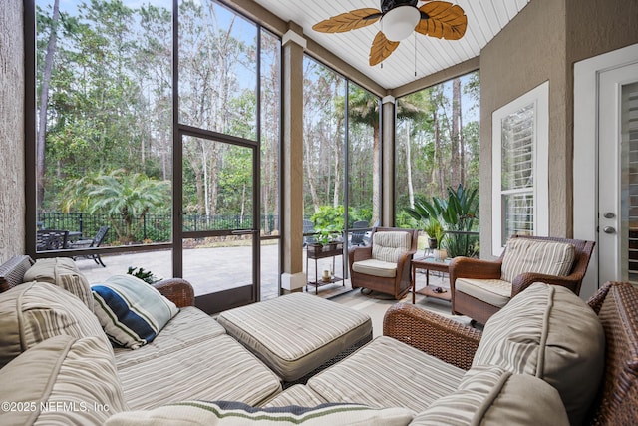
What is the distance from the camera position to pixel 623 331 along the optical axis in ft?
1.82

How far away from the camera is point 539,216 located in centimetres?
272

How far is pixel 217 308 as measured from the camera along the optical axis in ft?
9.38

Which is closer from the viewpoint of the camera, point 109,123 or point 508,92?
point 109,123

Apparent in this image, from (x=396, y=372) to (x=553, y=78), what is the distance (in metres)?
3.05

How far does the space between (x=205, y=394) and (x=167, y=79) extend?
2.69m

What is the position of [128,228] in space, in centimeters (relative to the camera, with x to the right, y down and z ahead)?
(-167, 14, 231)

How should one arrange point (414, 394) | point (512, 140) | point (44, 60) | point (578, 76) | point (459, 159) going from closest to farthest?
point (414, 394)
point (44, 60)
point (578, 76)
point (512, 140)
point (459, 159)

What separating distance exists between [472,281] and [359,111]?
3.27 m

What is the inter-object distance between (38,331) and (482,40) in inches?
190

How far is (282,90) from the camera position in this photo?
336 cm

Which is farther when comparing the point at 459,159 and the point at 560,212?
the point at 459,159

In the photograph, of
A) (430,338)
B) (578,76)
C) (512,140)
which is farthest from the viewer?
(512,140)

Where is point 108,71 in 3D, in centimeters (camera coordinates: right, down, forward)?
(-176, -118, 220)

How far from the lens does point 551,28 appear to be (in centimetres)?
252

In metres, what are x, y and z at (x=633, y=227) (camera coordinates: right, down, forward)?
(2.50, 0.12, 2.09)

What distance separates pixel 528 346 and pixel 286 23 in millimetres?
3863

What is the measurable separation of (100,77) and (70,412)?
2624 mm

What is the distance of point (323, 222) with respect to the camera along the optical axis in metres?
3.69

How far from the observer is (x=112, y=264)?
2248 mm

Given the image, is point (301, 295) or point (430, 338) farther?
point (301, 295)

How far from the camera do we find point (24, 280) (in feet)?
3.73

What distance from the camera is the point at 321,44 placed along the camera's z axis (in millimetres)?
3672
